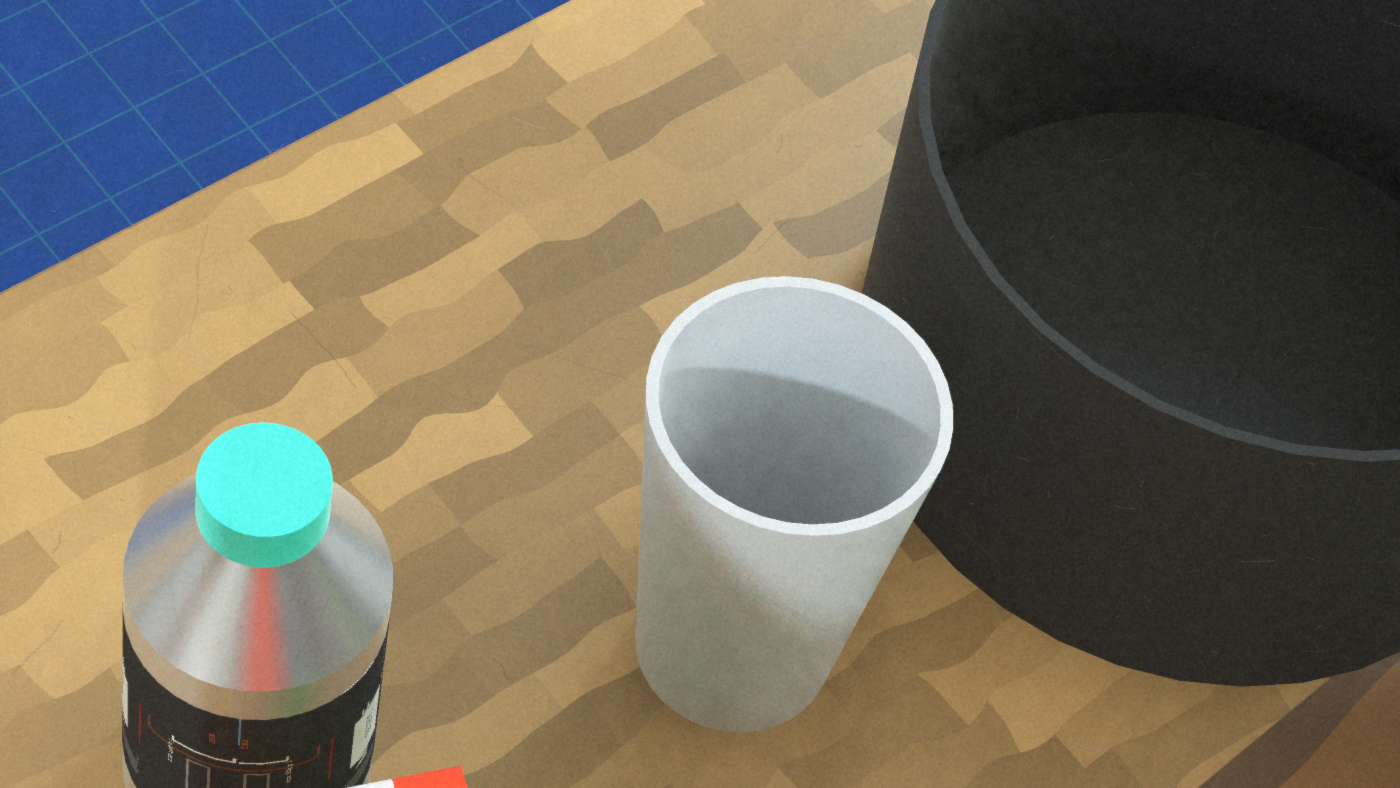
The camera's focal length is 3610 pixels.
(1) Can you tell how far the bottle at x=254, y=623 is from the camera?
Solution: 809 mm
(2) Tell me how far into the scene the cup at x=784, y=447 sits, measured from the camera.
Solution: 918 mm
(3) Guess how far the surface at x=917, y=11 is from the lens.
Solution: 1078 mm
